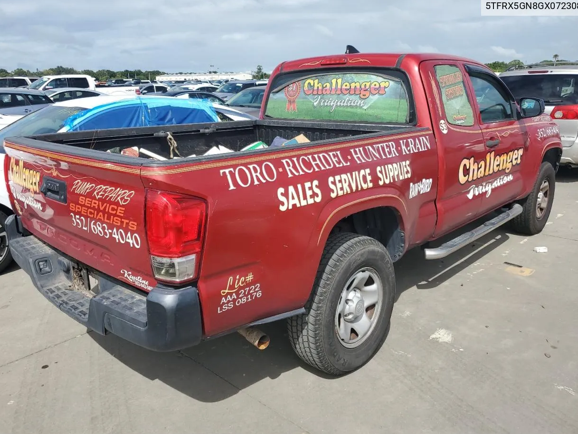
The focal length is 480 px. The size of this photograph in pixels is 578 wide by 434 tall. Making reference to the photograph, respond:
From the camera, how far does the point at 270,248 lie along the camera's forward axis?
242 centimetres

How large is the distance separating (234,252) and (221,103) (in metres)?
12.5

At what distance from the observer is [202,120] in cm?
743

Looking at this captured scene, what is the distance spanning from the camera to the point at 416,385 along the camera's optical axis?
3021 millimetres

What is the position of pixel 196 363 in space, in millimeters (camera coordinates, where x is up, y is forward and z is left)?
(-1006, 3300, 634)

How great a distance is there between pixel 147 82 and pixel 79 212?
114 feet

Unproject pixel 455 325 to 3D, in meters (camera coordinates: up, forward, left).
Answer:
(-0.85, 3.74, -1.29)

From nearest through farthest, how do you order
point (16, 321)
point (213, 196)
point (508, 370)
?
point (213, 196) → point (508, 370) → point (16, 321)

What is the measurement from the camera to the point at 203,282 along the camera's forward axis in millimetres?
2218

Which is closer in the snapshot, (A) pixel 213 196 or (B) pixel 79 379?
(A) pixel 213 196

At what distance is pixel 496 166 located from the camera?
4384mm

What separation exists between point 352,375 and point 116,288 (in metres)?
1.60

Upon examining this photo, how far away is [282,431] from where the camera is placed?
8.70ft

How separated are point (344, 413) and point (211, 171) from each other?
161cm

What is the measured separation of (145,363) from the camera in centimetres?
331

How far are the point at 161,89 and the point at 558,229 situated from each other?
22.4 meters

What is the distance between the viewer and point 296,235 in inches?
99.4

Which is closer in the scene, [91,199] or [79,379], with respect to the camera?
[91,199]

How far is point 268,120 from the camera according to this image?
4.71 metres

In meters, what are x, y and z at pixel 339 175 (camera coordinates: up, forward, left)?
(0.24, 2.76, -0.29)

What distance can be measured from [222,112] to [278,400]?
6.28m

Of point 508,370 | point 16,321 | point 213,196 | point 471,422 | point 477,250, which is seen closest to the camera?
point 213,196

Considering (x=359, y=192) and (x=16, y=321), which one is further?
(x=16, y=321)
